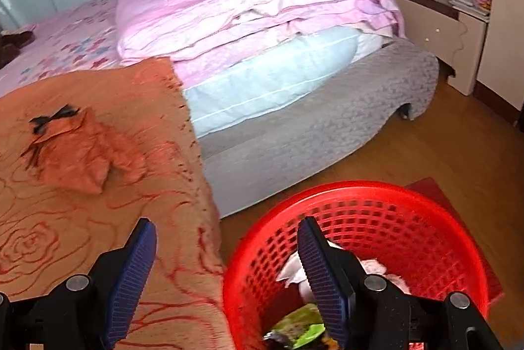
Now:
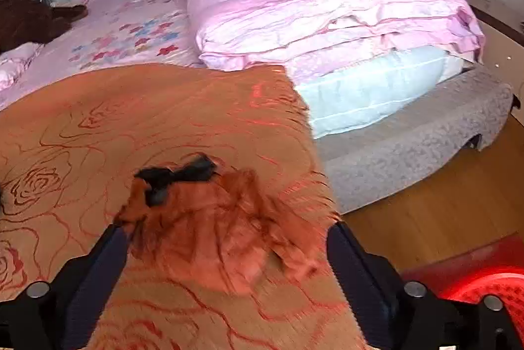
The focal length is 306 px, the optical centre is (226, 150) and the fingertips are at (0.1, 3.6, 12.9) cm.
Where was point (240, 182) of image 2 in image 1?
[83, 115]
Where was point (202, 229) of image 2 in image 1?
[64, 147]
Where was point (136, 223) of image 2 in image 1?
[31, 151]
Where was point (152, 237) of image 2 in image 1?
[42, 160]
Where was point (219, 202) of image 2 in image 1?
[72, 128]
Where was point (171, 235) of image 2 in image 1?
[50, 155]
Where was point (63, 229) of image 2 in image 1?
[1, 183]
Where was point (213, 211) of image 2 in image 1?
[70, 135]
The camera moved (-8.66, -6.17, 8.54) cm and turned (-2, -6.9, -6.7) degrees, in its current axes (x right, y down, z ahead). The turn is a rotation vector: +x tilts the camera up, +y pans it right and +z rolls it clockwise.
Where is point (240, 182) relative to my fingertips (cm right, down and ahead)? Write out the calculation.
Match in image 1: (83, 115)
Lens distortion: too large to triangulate
Depth by eye: about 14.4 cm
Right of the camera = (x - centre x) * depth / focal length = (240 - 226) * 14.4 / 306 = 0.7 cm
Down from the camera = (y - centre y) * depth / focal length = (182 - 150) * 14.4 / 306 = 1.5 cm
From the fingertips = (right, down, depth) - fingertips = (0.7, 1.5, 14.4) - (0.1, 3.6, 12.9) = (0.6, -2.1, 1.5) cm
Between the fingers? no
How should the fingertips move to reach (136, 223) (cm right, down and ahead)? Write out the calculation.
Match in image 1: (31, 151)
Lens distortion: too large to triangulate
Depth by eye: about 14.0 cm
Right of the camera: about -4.3 cm
Down from the camera: about 3.5 cm
From the fingertips = (right, down, depth) - fingertips = (-4.3, 3.5, 14.0) - (0.1, 3.6, 12.9) = (-4.4, -0.1, 1.1) cm
Between the fingers? maybe
